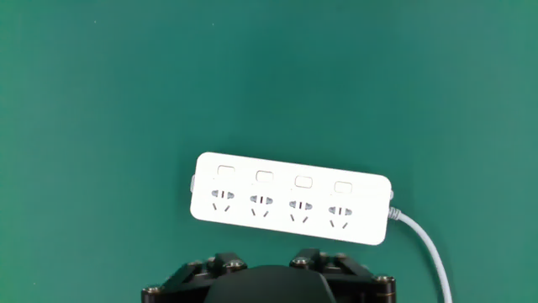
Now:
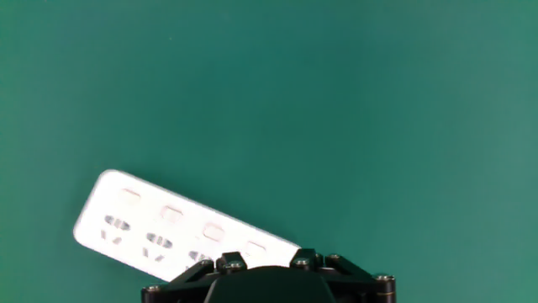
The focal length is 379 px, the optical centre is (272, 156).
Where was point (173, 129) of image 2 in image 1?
[241, 108]
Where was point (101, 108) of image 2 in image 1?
[177, 107]
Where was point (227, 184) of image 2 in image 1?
[298, 142]
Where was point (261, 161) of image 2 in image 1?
[321, 115]
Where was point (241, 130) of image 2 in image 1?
[297, 94]
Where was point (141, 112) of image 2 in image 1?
[210, 102]
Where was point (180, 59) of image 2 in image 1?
[229, 48]
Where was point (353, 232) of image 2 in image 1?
[414, 153]
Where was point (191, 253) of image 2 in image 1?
[290, 203]
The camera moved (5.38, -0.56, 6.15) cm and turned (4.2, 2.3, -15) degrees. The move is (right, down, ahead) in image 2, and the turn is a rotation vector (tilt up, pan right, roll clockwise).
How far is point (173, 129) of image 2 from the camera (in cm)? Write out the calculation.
In image 1: (241, 108)
Lens distortion: small
With the camera's turn undone = (241, 108) rotated by (-4.2, -2.3, 15) degrees = (236, 127)
Shift in x = 236 - 173 = 63 px
Pixels from centre = 236 - 272 = -36 px
Depth = (focal length * move right - pixels from centre * move ahead) / shift = (379 * 5.38 - (-36) * 6.15) / 63 = (2039.02 - (-221.4)) / 63 = 2260.42 / 63 = 35.9 cm
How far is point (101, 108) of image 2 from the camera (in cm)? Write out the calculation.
In image 1: (177, 107)
Lens distortion: small
With the camera's turn undone = (177, 107) rotated by (-4.2, -2.3, 15) degrees = (174, 110)
Shift in x = 174 - 101 = 73 px
Pixels from centre = 174 - 272 = -98 px
Depth = (focal length * move right - pixels from centre * move ahead) / shift = (379 * 5.38 - (-98) * 6.15) / 73 = (2039.02 - (-602.7)) / 73 = 2641.72 / 73 = 36.2 cm
